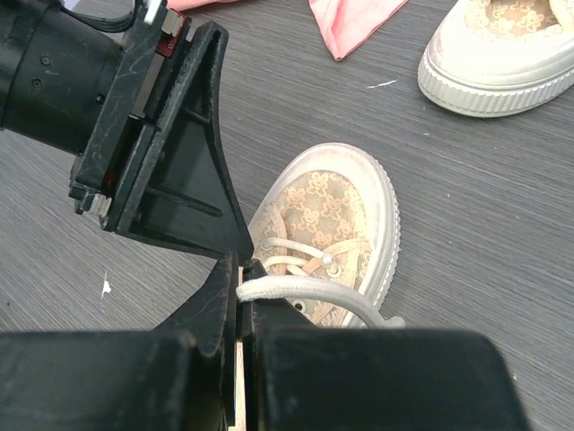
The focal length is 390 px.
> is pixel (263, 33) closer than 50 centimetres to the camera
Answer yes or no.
Yes
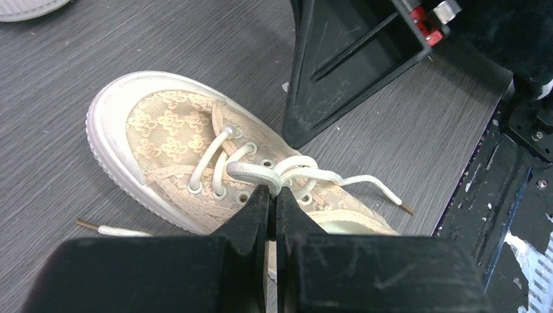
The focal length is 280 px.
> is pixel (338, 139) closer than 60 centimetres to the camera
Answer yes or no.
Yes
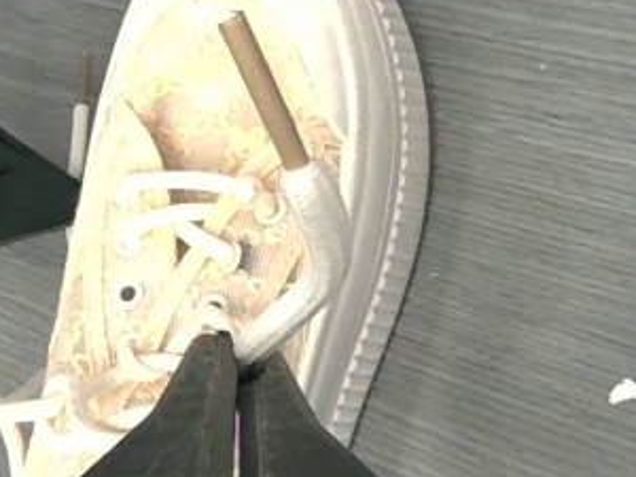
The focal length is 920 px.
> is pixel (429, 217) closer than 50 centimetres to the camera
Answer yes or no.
Yes
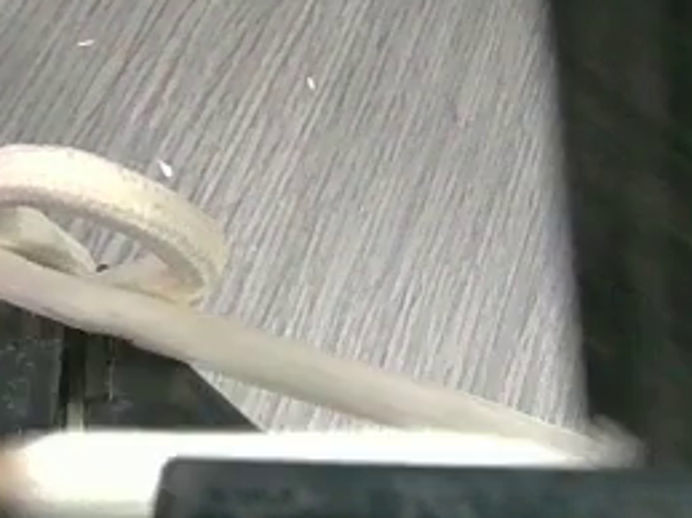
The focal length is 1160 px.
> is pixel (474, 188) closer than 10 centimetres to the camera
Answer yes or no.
No
